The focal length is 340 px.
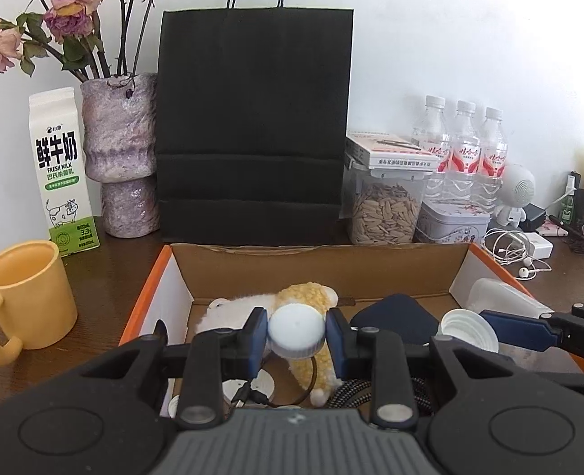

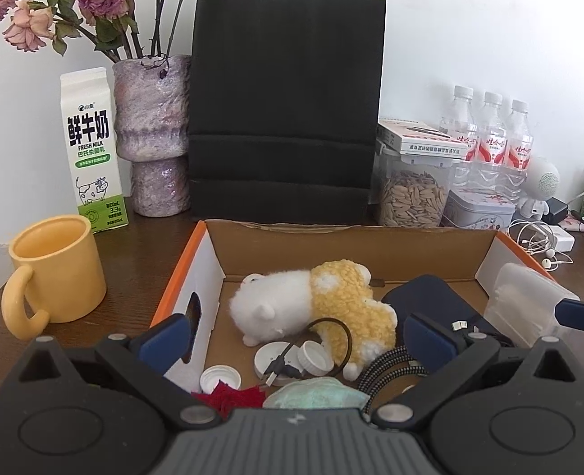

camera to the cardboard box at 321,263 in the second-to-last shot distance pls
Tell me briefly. It's about 33.1 centimetres away.
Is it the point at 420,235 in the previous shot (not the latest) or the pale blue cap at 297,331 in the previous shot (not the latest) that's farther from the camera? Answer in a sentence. The point at 420,235 in the previous shot (not the latest) is farther.
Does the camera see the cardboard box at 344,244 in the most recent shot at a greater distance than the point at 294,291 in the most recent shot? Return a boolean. True
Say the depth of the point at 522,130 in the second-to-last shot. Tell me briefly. Maybe 52.5 centimetres.
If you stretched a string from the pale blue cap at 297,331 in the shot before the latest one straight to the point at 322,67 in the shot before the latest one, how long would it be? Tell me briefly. ~35.0 centimetres
